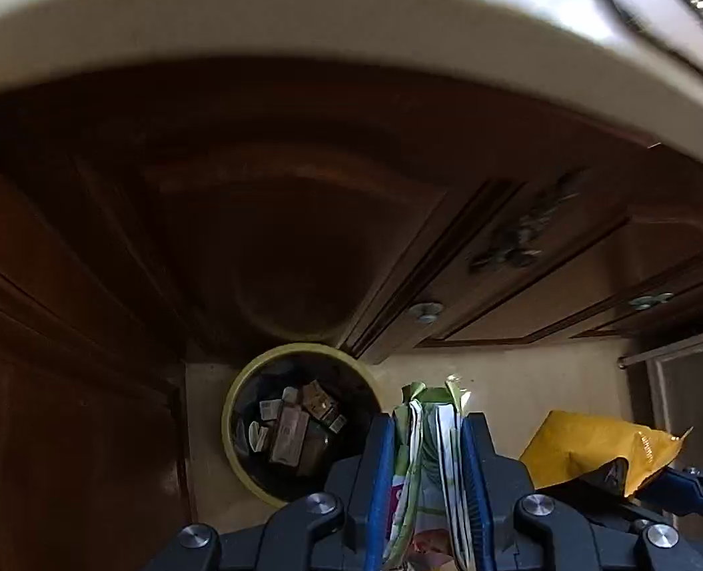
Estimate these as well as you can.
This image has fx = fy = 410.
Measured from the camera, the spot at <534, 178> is 22.0 centimeters away.
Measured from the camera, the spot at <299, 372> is 71.6 centimeters away.
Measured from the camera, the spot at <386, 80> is 15.3 centimeters away.
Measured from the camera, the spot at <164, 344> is 59.4 centimeters away.
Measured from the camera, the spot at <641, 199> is 24.9 centimeters away.
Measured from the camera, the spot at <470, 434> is 9.9 centimeters away.
